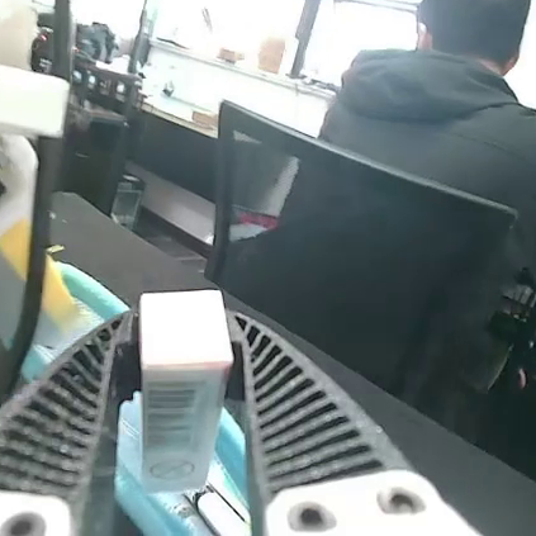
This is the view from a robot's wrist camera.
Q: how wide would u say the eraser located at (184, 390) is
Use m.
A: Looks like 0.017 m.
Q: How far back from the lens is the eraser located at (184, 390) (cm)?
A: Close to 11.8 cm.
